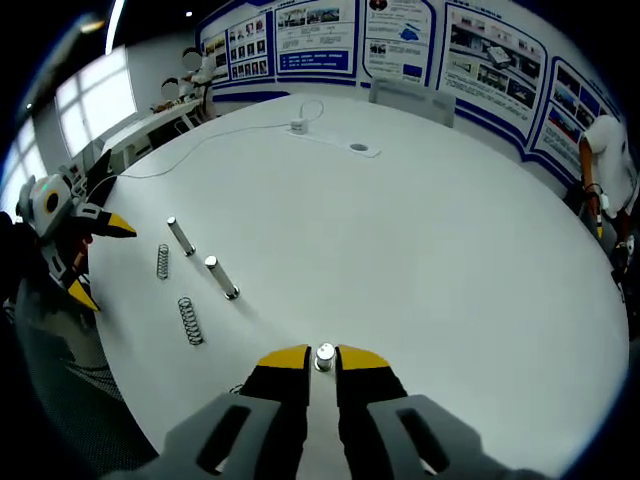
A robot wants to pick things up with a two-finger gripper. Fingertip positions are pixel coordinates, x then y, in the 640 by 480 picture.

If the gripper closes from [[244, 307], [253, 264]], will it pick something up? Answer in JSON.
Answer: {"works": false, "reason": "misses"}

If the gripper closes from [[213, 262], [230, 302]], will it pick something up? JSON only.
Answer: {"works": true}

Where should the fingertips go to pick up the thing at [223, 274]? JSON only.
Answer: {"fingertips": [[201, 293], [246, 267]]}

